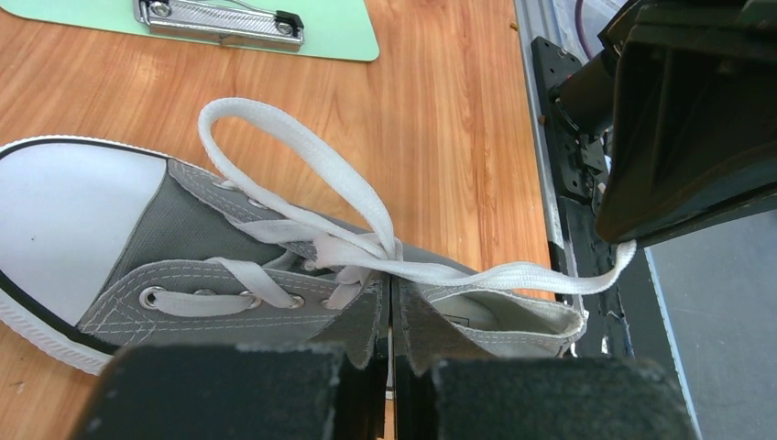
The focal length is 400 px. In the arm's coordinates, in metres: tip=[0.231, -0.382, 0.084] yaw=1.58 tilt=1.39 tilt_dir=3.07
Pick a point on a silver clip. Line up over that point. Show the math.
Silver clip: pixel (252, 27)
Going straight down, the gripper lands at: (333, 315)
Error right in the picture ≈ -0.072 m
Error up in the picture ≈ 0.177 m
Picture right, in the arm's axes = (cos(yaw), sin(yaw)) = (cos(1.58), sin(1.58)) = (-0.009, 1.000)
Picture up, in the arm's axes = (-sin(yaw), cos(yaw)) = (-1.000, -0.009)
Move = error right × picture right + error up × picture up = -0.072 × (-0.009, 1.000) + 0.177 × (-1.000, -0.009) = (-0.176, -0.074) m
New position = tip + move = (0.231, -0.382) + (-0.176, -0.074) = (0.055, -0.456) m
Distance to move = √((-0.176)² + (-0.074)²) = 0.191 m
Lined up before moving (within 0.02 m)? 0.191 ≥ 0.02, so no
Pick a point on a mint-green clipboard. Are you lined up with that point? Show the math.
Mint-green clipboard: pixel (338, 27)
Going straight down, the gripper lands at: (333, 315)
Error right in the picture ≈ -0.015 m
Error up in the picture ≈ 0.215 m
Picture right, in the arm's axes = (cos(yaw), sin(yaw)) = (cos(1.58), sin(1.58)) = (-0.009, 1.000)
Picture up, in the arm's axes = (-sin(yaw), cos(yaw)) = (-1.000, -0.009)
Move = error right × picture right + error up × picture up = -0.015 × (-0.009, 1.000) + 0.215 × (-1.000, -0.009) = (-0.215, -0.017) m
New position = tip + move = (0.231, -0.382) + (-0.215, -0.017) = (0.016, -0.399) m
Distance to move = √((-0.215)² + (-0.017)²) = 0.216 m
Lined up (within 0.02 m)? 0.216 ≥ 0.02, so no
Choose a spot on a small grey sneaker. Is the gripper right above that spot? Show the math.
Small grey sneaker: pixel (158, 252)
Going straight down, the gripper lands at: (333, 315)
Error right in the picture ≈ -0.081 m
Error up in the picture ≈ 0.003 m
Picture right, in the arm's axes = (cos(yaw), sin(yaw)) = (cos(1.58), sin(1.58)) = (-0.009, 1.000)
Picture up, in the arm's axes = (-sin(yaw), cos(yaw)) = (-1.000, -0.009)
Move = error right × picture right + error up × picture up = -0.081 × (-0.009, 1.000) + 0.003 × (-1.000, -0.009) = (-0.002, -0.081) m
New position = tip + move = (0.231, -0.382) + (-0.002, -0.081) = (0.229, -0.463) m
Distance to move = √((-0.002)² + (-0.081)²) = 0.081 m
Lined up (within 0.02 m)? 0.081 ≥ 0.02, so no
